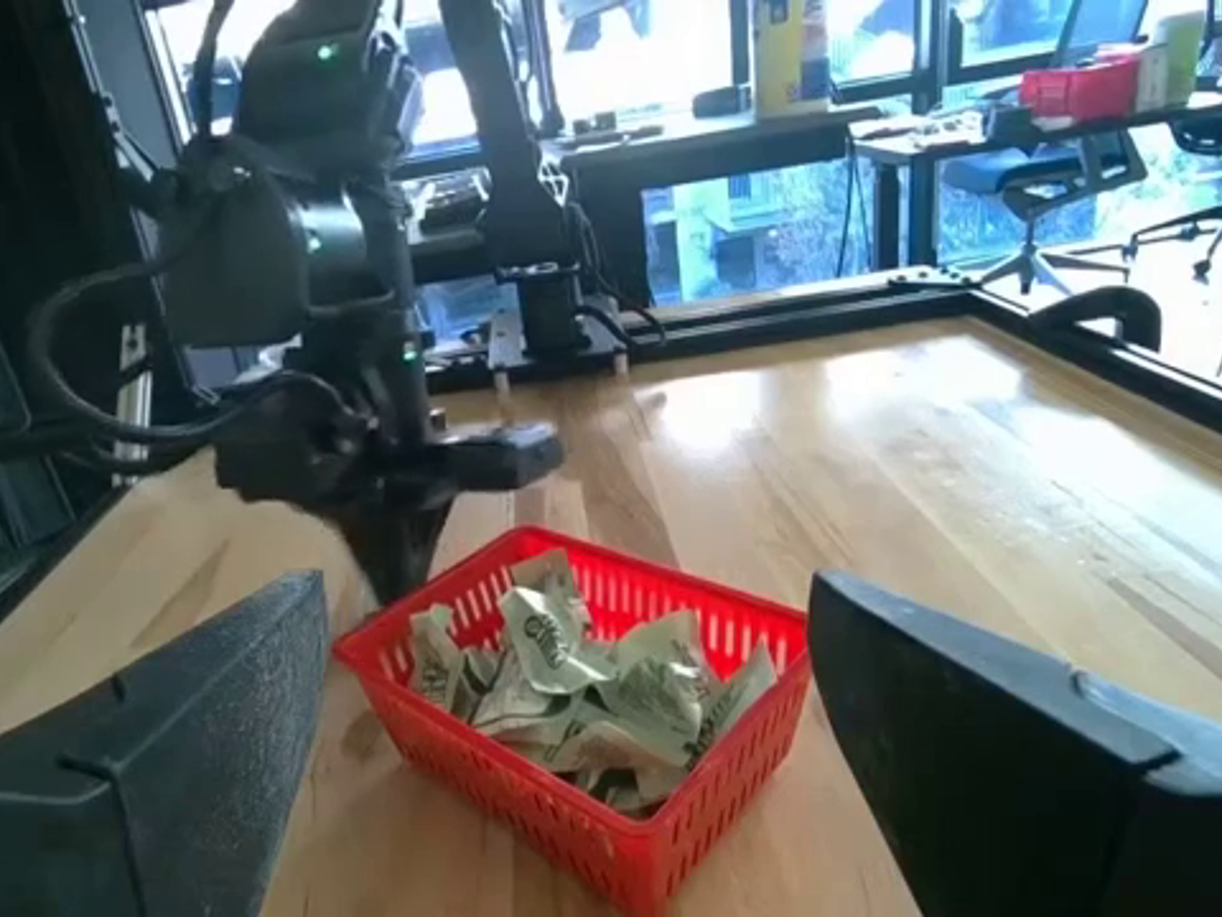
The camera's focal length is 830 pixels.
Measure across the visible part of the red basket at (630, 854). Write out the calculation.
Physical size ≈ 15.2 cm
Edges: (440, 574), (754, 791)
Size in pixels = sqrt((754 - 440)^2 + (791 - 574)^2) = 382 px
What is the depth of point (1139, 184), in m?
2.884
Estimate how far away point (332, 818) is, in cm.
31.8
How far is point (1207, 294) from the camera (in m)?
2.690
